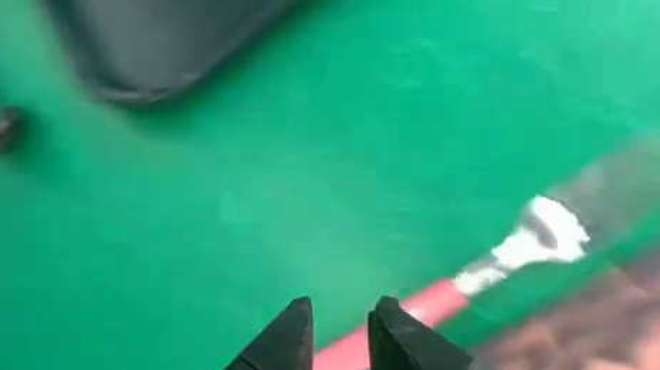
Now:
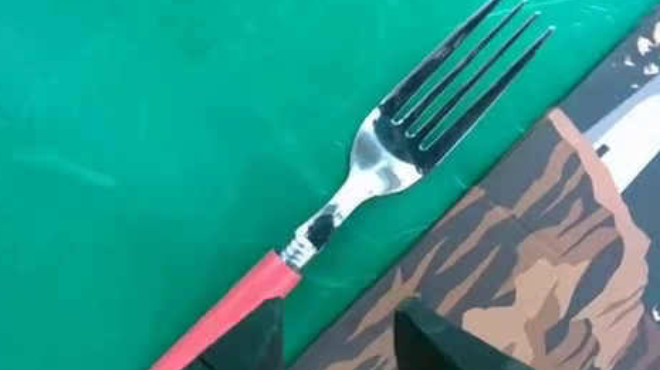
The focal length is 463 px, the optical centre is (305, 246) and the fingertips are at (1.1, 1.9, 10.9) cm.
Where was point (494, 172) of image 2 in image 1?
[637, 261]
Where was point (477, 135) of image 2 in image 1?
[627, 232]
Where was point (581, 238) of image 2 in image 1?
out of view
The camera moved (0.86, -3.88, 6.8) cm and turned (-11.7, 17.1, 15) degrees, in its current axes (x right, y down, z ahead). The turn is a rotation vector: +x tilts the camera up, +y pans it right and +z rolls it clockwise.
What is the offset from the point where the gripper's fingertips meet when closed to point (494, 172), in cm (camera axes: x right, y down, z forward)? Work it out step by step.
In image 1: (637, 261)
Lens distortion: small
Without the rotation = (637, 261) rotated by (11.7, -17.1, -15) degrees = (450, 110)
Disparity in y = 110 - 172 = -62 px
Pixels from centre = 110 - 246 = -136 px
Depth = (focal length * move down - pixels from centre * move ahead) / disparity = (463 * (-3.88) - (-136) * 6.8) / (-62) = (-1796.44 - (-924.8)) / (-62) = -871.64 / (-62) = 14.1 cm
Right of the camera = (x - centre x) * depth / focal length = (494 - 305) * 14.1 / 463 = 5.8 cm
Down from the camera = (y - centre y) * depth / focal length = (172 - 246) * 14.1 / 463 = -2.3 cm
Offset = (right, down, depth) - fingertips = (5.8, -2.3, 14.1) - (1.1, 1.9, 10.9) = (4.7, -4.2, 3.2) cm
Between the fingers? no
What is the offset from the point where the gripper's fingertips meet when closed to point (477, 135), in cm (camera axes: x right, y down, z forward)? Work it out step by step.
In image 1: (627, 232)
Lens distortion: small
Without the rotation = (627, 232) rotated by (11.7, -17.1, -15) degrees = (438, 86)
Disparity in y = 86 - 135 = -49 px
Pixels from centre = 86 - 246 = -160 px
Depth = (focal length * move down - pixels from centre * move ahead) / disparity = (463 * (-3.88) - (-160) * 6.8) / (-49) = (-1796.44 - (-1088)) / (-49) = -708.44 / (-49) = 14.5 cm
Right of the camera = (x - centre x) * depth / focal length = (477 - 305) * 14.5 / 463 = 5.4 cm
Down from the camera = (y - centre y) * depth / focal length = (135 - 246) * 14.5 / 463 = -3.5 cm
Offset = (right, down, depth) - fingertips = (5.4, -3.5, 14.5) - (1.1, 1.9, 10.9) = (4.3, -5.4, 3.6) cm
Between the fingers? no
